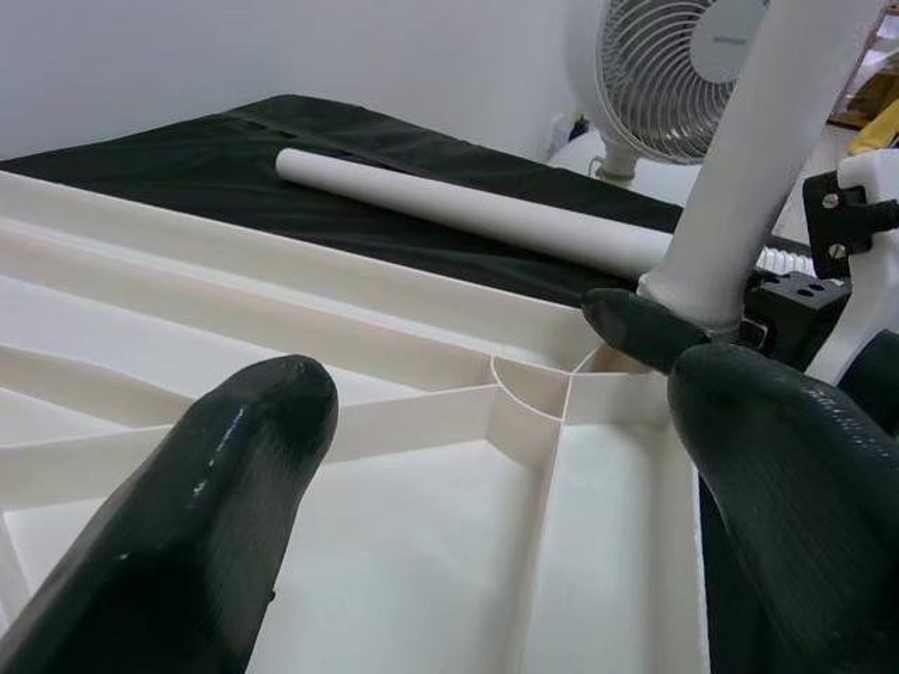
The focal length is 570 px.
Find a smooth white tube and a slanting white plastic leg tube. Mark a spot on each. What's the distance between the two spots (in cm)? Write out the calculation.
Smooth white tube: at (620, 249), depth ≈ 37.7 cm
Slanting white plastic leg tube: at (784, 136), depth ≈ 21.4 cm
Offset across the image ≈ 2.5 cm
Depth offset = 37.7 - 21.4 = 16.3 cm
Distance = √(offset across the image² + depth offset²) = √(2.5² + 16.3²) = 16.5 cm
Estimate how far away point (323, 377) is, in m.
0.10
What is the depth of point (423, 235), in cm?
40.4
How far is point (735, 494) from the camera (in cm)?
8.1
